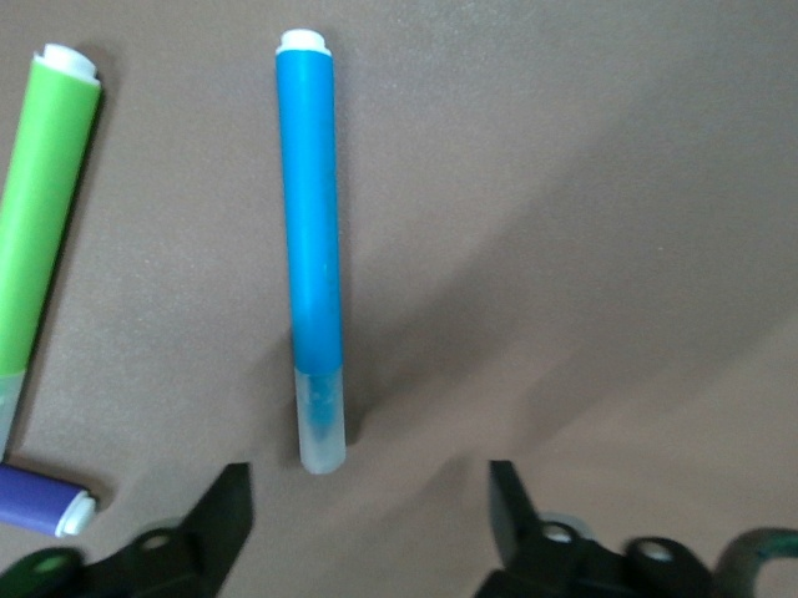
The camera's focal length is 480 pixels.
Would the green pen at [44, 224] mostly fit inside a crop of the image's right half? no
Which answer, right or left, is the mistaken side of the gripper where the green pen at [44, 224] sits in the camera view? right
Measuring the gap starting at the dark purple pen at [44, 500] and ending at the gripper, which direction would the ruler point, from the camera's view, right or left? right
